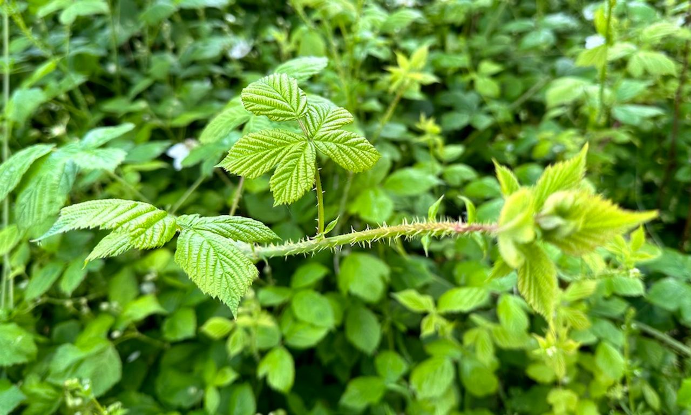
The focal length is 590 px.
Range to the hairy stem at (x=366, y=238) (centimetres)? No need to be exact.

Approx. 33 cm.

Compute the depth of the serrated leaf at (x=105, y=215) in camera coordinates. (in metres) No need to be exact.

Approx. 0.33 m.

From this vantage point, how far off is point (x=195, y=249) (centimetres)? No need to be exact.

Approx. 33 cm.

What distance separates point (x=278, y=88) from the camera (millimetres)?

Approx. 338 mm.

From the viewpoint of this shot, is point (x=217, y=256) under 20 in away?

Yes.

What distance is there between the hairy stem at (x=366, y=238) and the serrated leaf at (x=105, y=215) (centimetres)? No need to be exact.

Approx. 14 cm.

